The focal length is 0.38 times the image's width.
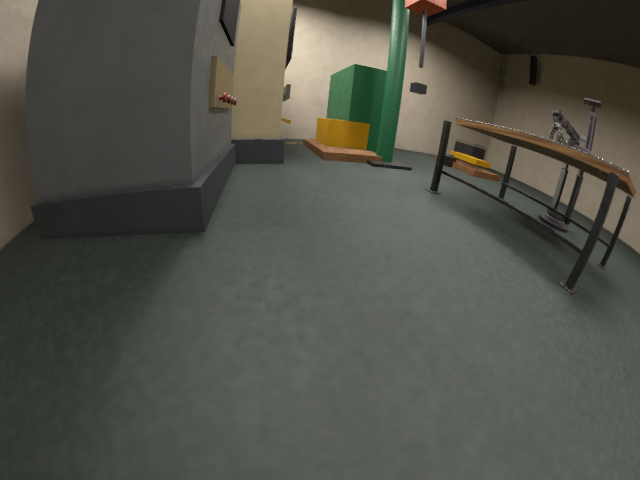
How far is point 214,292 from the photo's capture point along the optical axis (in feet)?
2.722

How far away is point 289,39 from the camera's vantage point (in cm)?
268.3

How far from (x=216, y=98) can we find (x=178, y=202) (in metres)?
0.768

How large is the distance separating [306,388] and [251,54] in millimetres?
3014

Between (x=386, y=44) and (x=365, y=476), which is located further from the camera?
(x=386, y=44)

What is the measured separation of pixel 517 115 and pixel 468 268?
8.231 m

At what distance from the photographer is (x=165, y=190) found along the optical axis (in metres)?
1.054

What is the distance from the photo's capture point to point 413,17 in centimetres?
446.4

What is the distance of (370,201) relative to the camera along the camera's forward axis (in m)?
1.875

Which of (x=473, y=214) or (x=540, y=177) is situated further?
(x=540, y=177)

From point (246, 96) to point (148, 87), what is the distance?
179.3 centimetres

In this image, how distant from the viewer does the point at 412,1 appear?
1865mm

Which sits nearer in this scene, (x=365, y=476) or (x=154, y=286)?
(x=365, y=476)

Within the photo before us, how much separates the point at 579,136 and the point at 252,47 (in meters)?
4.016

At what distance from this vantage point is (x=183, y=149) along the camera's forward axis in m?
1.028

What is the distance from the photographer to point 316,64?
15.989 feet

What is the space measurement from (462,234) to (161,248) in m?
1.822

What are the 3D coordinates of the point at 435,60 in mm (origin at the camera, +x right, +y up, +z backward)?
(3320, 5160, -5214)

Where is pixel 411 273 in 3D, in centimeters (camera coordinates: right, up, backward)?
(41.3, -15.1, -105.3)

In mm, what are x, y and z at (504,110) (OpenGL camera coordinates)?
(6278, 4407, -5902)

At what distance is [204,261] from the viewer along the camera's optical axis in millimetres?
988

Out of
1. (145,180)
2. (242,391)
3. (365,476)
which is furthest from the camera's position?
(145,180)

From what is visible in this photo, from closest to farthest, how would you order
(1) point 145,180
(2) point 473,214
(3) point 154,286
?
(3) point 154,286
(1) point 145,180
(2) point 473,214
